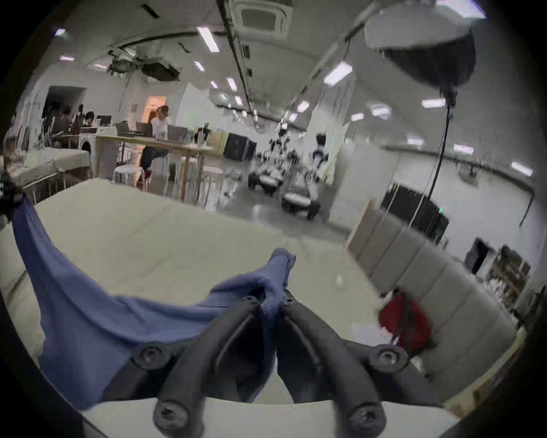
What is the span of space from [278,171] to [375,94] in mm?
5737

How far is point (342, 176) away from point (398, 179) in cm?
534.9

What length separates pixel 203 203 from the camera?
87.20 inches

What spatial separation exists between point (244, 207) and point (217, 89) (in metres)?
7.53

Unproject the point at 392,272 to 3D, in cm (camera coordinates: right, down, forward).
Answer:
(57.2, 25.5, 62.0)

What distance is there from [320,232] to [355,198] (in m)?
1.03

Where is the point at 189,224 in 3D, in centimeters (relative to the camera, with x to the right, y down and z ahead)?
(-40.6, 2.6, 71.7)

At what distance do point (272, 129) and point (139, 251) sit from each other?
8.29 m

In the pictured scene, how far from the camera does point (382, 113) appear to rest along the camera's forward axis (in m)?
5.23

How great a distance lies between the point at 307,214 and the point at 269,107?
274.83 inches

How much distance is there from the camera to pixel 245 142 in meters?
7.16

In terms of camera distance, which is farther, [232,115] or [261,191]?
[232,115]

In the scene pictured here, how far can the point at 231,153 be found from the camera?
7.24m

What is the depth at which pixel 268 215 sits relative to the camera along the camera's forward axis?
8.503 ft

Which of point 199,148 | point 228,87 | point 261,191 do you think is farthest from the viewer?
point 228,87

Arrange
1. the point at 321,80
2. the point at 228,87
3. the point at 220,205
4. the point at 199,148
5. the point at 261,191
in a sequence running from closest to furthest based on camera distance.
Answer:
the point at 199,148, the point at 220,205, the point at 261,191, the point at 321,80, the point at 228,87

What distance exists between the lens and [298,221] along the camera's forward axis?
9.076 ft

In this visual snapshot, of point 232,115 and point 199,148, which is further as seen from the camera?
point 232,115

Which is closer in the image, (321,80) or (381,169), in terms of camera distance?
(381,169)

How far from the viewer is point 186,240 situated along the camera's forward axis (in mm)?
606

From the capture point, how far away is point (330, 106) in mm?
4653

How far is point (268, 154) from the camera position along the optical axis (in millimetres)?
3422

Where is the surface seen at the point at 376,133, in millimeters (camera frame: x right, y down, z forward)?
(5288, -4417, 6505)
